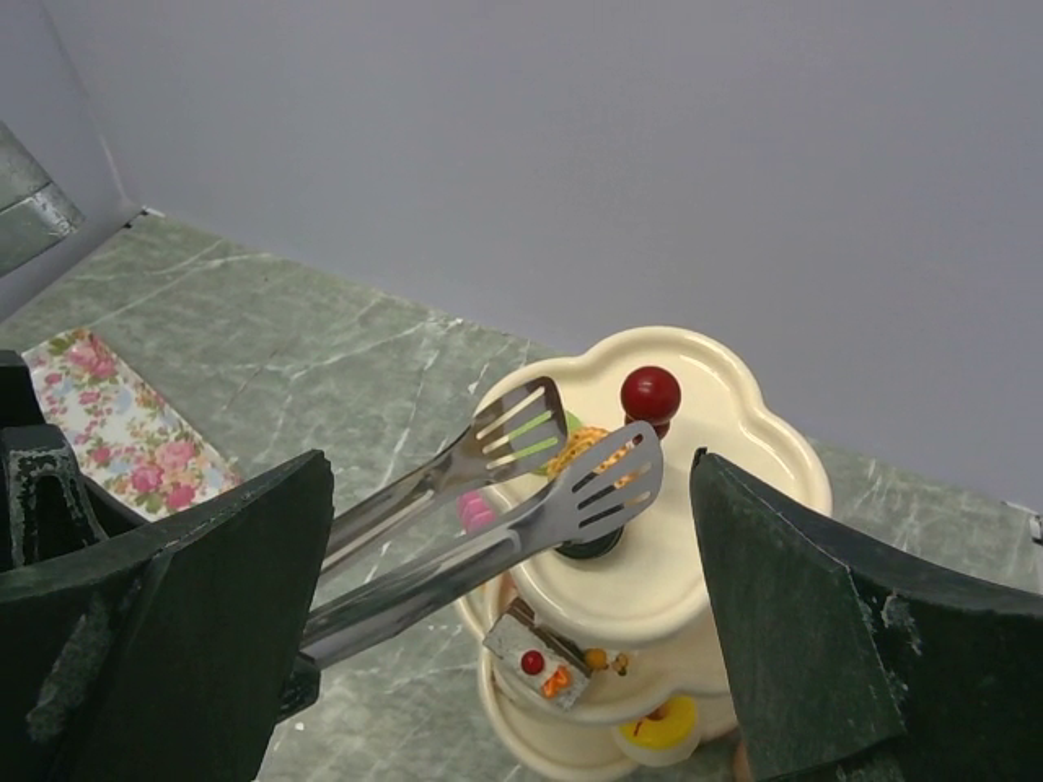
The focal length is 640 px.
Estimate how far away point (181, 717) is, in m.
0.086
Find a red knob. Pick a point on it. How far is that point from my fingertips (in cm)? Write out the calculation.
Where the fingertips would meet: pixel (510, 467), depth ≈ 14.9 cm
Red knob: pixel (649, 395), depth ≈ 30.0 cm
Ahead = object depth - fingertip depth = 30.0 - 14.9 = 15.1 cm
Right of the fingertips ≈ 6.0 cm
Down from the fingertips ≈ -1.5 cm
Distance = √(ahead² + right² + down²) = √(15.1² + 6.0² + (-1.5)²) = 16.3 cm
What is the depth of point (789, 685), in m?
0.091
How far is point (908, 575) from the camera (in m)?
0.078
